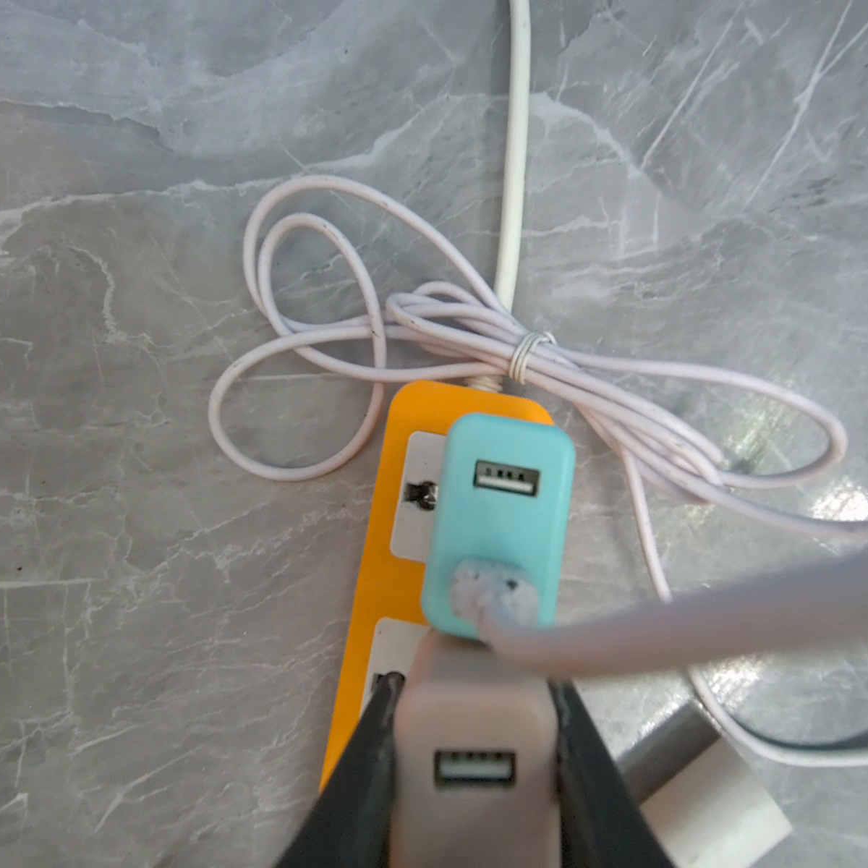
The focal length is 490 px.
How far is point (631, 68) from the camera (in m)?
0.183
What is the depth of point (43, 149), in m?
0.196
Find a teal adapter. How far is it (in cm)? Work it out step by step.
Position in the image: (508, 459)
Endpoints: (435, 520), (564, 538)
Span in the image = sqrt((564 - 435)**2 + (538 - 520)**2) = 130 px
Actual span ~ 2.5 cm
Depth = focal length * actual span / span in the image = 490 * 2.5 / 130 = 9.4 cm
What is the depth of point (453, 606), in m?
0.091
